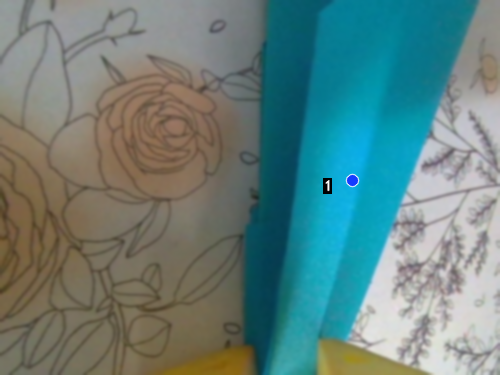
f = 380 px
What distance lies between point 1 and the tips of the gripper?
About 4.8 centimetres straight-line.

